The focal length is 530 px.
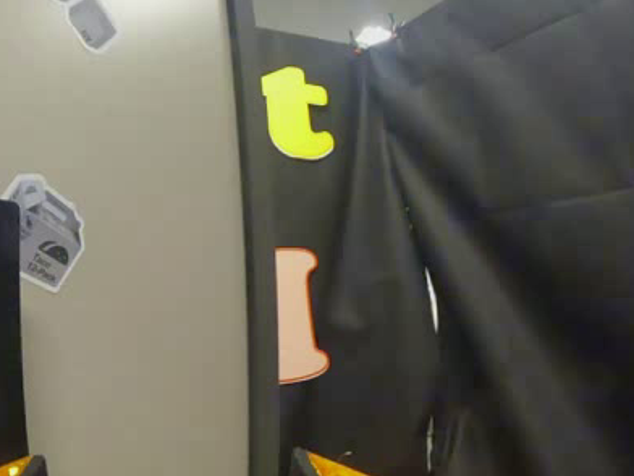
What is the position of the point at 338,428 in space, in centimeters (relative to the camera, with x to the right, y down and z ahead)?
(6.9, 46.9, 108.2)

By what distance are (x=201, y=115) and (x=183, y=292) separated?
126 mm

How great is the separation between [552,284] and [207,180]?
811 mm

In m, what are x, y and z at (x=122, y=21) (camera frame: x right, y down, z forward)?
(-0.115, -0.158, 0.286)

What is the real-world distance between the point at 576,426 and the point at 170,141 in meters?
0.91

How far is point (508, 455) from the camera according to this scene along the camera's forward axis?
937 mm

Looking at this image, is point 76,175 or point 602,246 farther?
point 602,246

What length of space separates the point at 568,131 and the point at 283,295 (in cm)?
69.5

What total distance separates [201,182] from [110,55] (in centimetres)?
10.5

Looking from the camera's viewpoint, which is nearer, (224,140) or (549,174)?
(224,140)

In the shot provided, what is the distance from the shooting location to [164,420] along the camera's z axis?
0.27 meters

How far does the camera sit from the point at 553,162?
0.92 m

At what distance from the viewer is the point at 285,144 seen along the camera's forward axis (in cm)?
121.9

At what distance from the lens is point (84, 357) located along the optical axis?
242 millimetres

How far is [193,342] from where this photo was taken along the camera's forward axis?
0.28 m

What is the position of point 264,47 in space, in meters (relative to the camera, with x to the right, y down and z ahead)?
(-0.116, -0.580, 1.317)

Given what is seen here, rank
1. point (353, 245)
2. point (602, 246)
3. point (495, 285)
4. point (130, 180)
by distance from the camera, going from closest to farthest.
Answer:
point (130, 180)
point (602, 246)
point (495, 285)
point (353, 245)

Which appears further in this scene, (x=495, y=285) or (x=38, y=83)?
(x=495, y=285)

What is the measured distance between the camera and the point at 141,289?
0.27 metres

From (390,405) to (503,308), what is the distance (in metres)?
0.35

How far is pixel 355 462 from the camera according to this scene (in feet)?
3.52

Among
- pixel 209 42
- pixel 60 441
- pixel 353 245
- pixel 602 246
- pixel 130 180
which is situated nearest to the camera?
pixel 60 441

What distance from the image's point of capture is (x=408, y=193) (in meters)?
1.26
